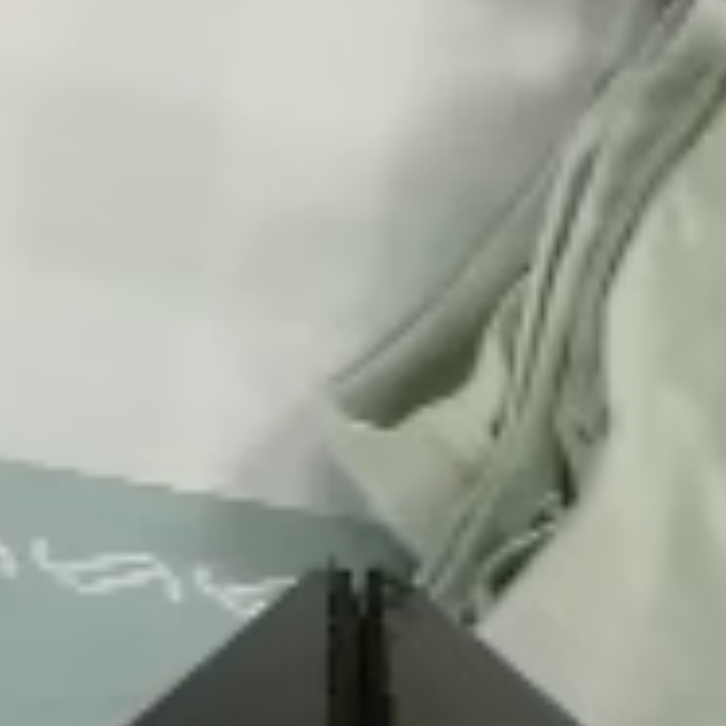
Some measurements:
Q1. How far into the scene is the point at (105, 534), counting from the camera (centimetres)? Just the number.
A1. 37.5

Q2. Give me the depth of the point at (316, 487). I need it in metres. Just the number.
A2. 0.395

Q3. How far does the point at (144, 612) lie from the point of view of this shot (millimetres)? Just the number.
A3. 379

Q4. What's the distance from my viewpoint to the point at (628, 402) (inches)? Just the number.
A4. 16.9

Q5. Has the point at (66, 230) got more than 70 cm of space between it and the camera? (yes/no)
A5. no

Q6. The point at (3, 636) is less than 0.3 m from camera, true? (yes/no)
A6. no

